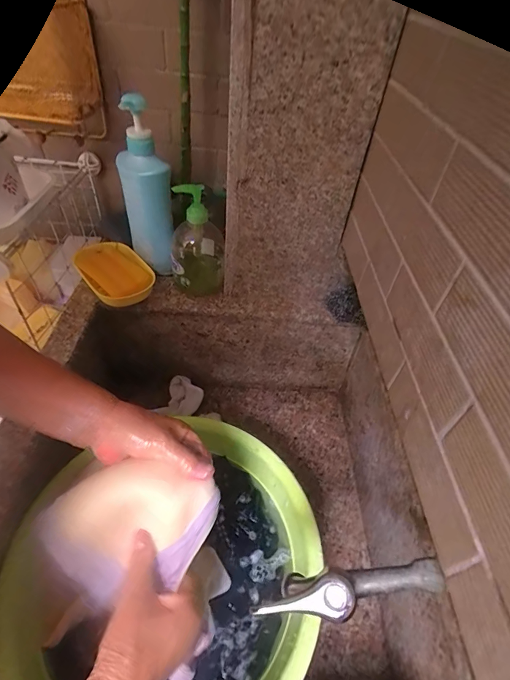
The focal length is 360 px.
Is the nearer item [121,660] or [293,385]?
[121,660]

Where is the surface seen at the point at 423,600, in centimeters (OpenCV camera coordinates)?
(17.9, 27.7, 38.0)

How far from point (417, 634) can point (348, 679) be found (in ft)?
0.42

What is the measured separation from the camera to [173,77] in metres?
0.54

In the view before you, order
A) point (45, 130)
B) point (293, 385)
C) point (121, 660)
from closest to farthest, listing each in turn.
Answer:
point (121, 660) → point (45, 130) → point (293, 385)

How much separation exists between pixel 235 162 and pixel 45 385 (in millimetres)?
328

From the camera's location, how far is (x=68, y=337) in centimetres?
49.8

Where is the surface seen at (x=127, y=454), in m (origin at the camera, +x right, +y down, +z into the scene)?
(-0.124, 0.111, 0.347)

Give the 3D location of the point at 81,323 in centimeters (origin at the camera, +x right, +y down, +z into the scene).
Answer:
(-24.9, -2.3, 51.2)

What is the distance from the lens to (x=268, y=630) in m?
0.40

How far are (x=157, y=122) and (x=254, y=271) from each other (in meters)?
0.31

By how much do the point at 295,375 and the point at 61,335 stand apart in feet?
1.37

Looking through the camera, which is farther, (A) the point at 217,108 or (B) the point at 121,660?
(A) the point at 217,108

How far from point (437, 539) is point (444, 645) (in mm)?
188

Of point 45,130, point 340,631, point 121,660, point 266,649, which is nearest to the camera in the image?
point 121,660

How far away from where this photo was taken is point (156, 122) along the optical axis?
597mm

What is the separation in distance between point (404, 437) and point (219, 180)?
0.54 m

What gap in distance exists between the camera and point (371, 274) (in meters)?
0.41

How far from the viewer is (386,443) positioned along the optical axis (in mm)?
501

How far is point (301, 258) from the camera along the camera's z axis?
539 mm

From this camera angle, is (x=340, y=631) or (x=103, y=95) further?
(x=103, y=95)

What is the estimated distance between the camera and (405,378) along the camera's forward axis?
307 millimetres

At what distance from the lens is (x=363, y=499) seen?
1.870 ft
